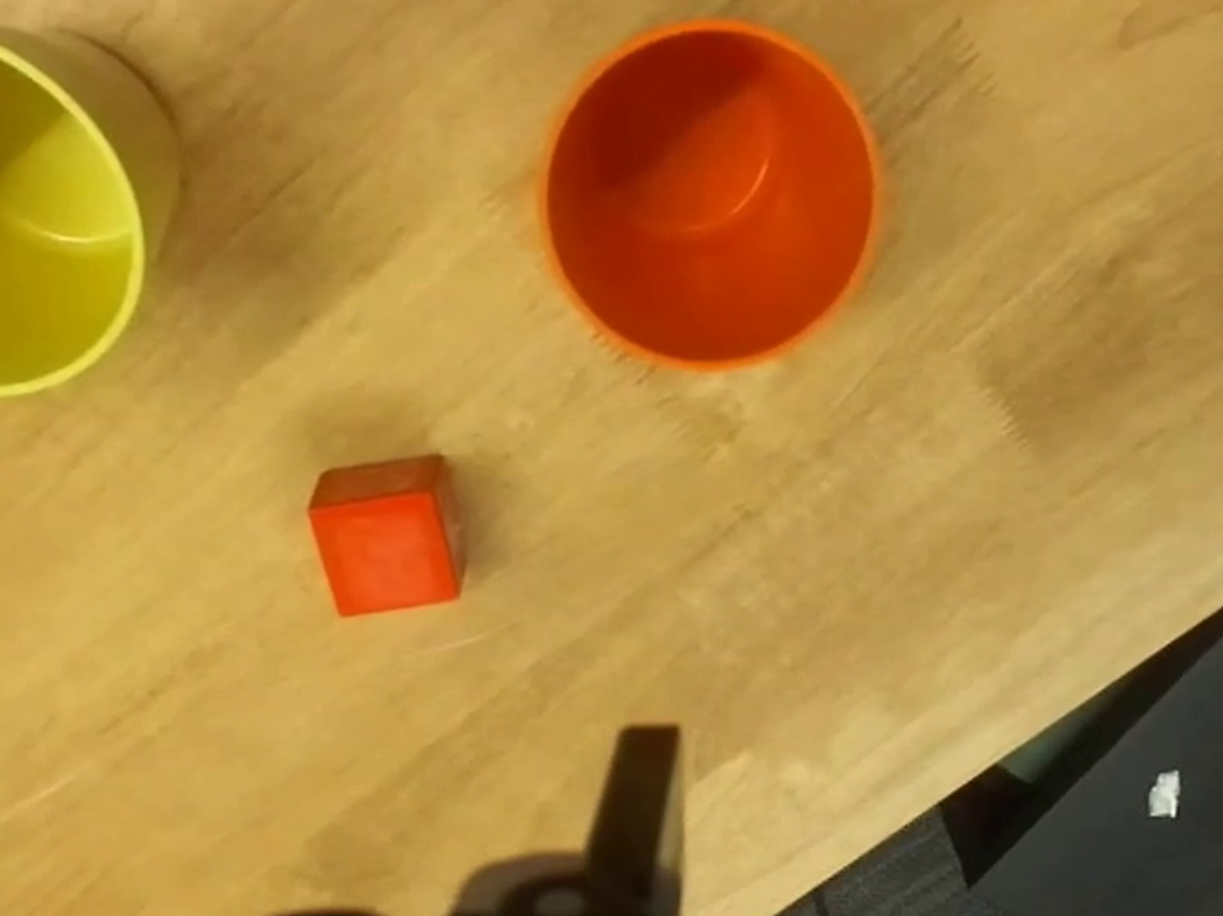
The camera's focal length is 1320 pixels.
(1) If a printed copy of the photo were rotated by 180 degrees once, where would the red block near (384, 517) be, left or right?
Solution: right
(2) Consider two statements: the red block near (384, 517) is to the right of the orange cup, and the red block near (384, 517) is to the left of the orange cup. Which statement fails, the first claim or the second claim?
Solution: the first claim
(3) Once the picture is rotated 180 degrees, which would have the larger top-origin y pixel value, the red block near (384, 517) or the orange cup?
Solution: the orange cup
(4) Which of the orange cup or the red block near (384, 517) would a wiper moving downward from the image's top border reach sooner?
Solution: the orange cup
